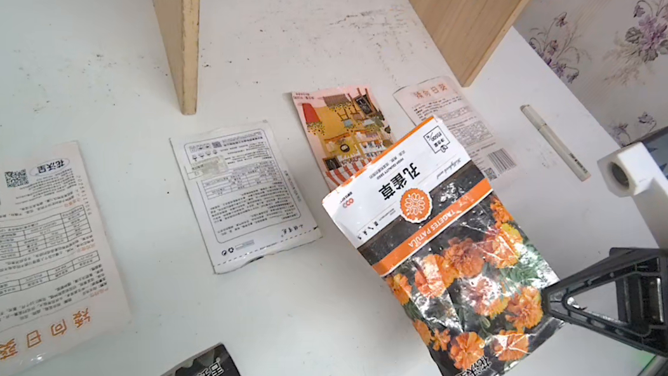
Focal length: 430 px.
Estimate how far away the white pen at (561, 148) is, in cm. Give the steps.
Real span: about 13.2 cm
Opposite edges: (524, 105), (587, 179)
Span in the image = sqrt((587 - 524)^2 + (179 - 105)^2) = 97 px
Depth = focal length * real span / span in the image = 430 * 13.2 / 97 = 58.5 cm
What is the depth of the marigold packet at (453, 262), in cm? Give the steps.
Real span: about 16.3 cm
Opposite edges: (379, 159), (521, 358)
Span in the image = sqrt((521 - 379)^2 + (358 - 159)^2) = 244 px
Depth = focal length * real span / span in the image = 430 * 16.3 / 244 = 28.7 cm
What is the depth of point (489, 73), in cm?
65.5
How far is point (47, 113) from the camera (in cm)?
40.4
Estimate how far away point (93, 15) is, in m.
0.480
